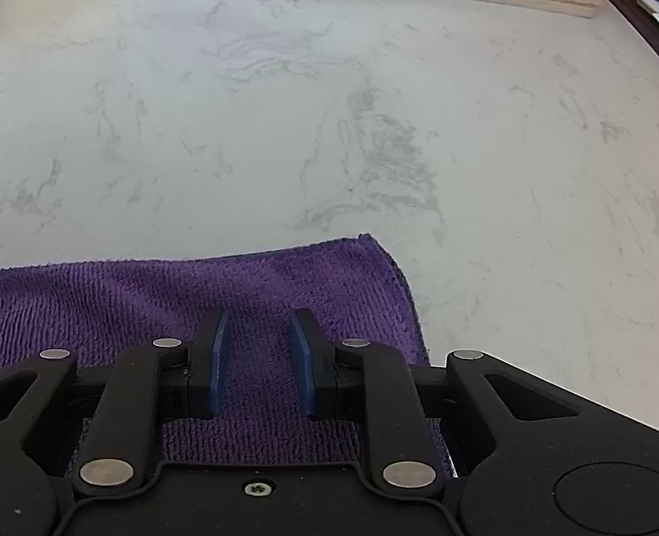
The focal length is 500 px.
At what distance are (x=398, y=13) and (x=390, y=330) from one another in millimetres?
224

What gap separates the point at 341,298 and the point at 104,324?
0.272 feet

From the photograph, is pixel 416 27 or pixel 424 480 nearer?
pixel 424 480

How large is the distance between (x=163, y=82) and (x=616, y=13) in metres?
0.39

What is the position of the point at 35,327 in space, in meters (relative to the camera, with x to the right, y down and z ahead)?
(-0.102, 0.024, 0.160)

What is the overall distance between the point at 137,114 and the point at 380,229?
0.13 meters

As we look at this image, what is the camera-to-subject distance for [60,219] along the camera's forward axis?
0.19m

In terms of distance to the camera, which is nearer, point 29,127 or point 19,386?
point 19,386

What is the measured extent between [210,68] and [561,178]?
0.19 m

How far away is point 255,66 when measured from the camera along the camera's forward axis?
25.2 cm

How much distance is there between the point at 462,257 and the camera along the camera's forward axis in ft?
0.68

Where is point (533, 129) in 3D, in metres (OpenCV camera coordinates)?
(0.113, -0.071, 0.258)

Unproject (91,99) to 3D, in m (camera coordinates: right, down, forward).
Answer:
(-0.118, -0.082, 0.226)

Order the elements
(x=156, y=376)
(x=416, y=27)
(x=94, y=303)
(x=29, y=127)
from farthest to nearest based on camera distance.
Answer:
(x=416, y=27)
(x=29, y=127)
(x=94, y=303)
(x=156, y=376)

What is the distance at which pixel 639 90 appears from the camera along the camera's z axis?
0.30 meters

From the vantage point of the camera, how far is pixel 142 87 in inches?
9.22

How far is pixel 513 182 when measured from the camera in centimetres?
23.4

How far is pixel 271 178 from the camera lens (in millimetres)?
215

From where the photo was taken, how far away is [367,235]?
0.20 metres

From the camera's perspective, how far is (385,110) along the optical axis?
0.25 metres

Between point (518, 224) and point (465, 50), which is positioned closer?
point (518, 224)

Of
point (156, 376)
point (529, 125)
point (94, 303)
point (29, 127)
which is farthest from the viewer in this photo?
point (529, 125)

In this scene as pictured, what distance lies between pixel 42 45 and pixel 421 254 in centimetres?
23.9
